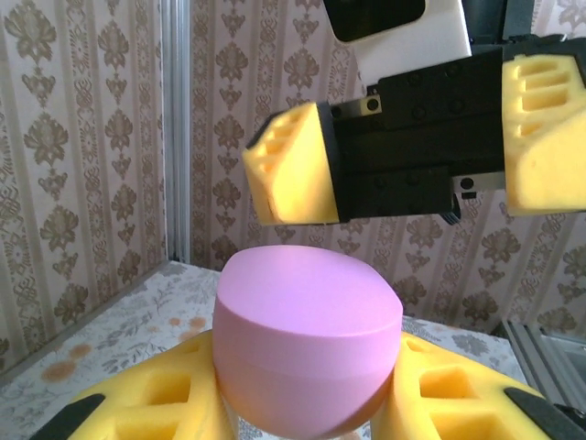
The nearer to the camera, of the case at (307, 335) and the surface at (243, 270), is the case at (307, 335).
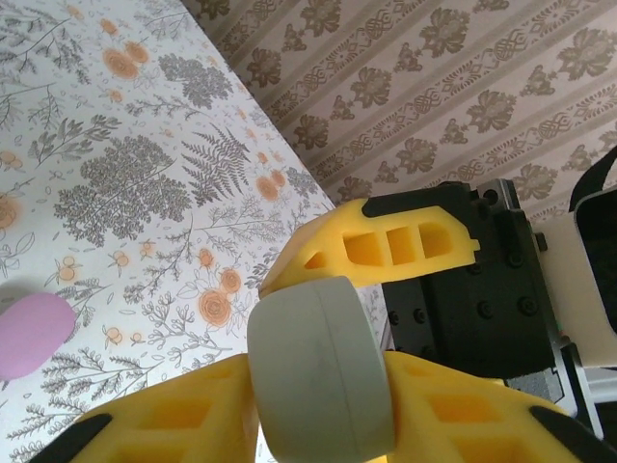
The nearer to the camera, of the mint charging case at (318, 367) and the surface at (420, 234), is the mint charging case at (318, 367).
